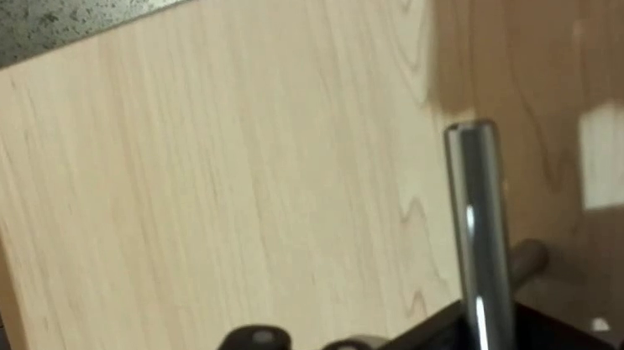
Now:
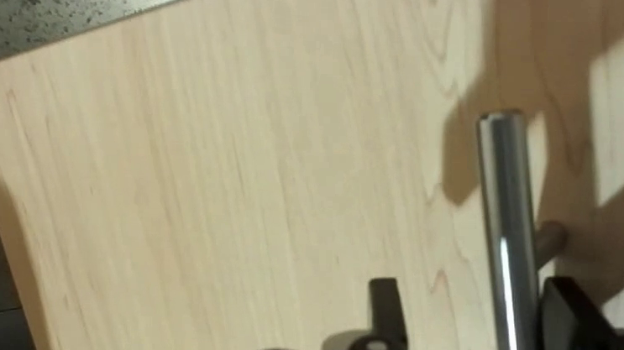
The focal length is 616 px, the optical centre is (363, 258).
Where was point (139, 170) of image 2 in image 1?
[113, 190]
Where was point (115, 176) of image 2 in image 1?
[91, 195]
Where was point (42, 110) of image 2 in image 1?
[22, 127]
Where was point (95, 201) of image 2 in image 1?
[72, 220]
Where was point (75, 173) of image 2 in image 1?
[53, 191]
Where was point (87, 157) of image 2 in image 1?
[65, 175]
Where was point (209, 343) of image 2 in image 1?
out of view
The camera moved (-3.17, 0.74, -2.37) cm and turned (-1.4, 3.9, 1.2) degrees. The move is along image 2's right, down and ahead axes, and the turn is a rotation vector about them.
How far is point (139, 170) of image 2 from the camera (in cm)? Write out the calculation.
Same point in image 1: (113, 190)
Lens distortion: small
With the camera's turn undone = (113, 190) rotated by (1.4, -3.9, -1.2) degrees = (60, 178)
Shift in x = 60 - 139 = -79 px
Pixels from centre = 60 - 363 = -303 px
Depth = (focal length * move right - pixels from centre * move ahead) / shift = (616 * (-3.17) - (-303) * (-2.37)) / (-79) = (-1952.72 - 718.11) / (-79) = -2670.83 / (-79) = 33.8 cm
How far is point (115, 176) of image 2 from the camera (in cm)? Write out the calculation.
Same point in image 1: (91, 195)
Lens distortion: small
With the camera's turn undone = (91, 195) rotated by (1.4, -3.9, -1.2) degrees = (37, 184)
Shift in x = 37 - 115 = -78 px
Pixels from centre = 37 - 363 = -326 px
Depth = (focal length * move right - pixels from centre * move ahead) / shift = (616 * (-3.17) - (-326) * (-2.37)) / (-78) = (-1952.72 - 772.62) / (-78) = -2725.34 / (-78) = 34.9 cm
